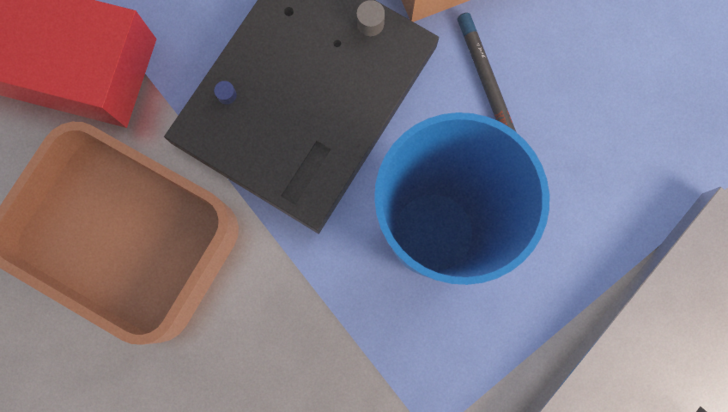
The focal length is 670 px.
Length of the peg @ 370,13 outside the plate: 13 millimetres
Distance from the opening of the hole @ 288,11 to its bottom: 7 millimetres
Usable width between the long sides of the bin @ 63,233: 79 millimetres
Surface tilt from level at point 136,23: 89°
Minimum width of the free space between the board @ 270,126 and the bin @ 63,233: 13 millimetres
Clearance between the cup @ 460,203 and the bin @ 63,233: 84 millimetres
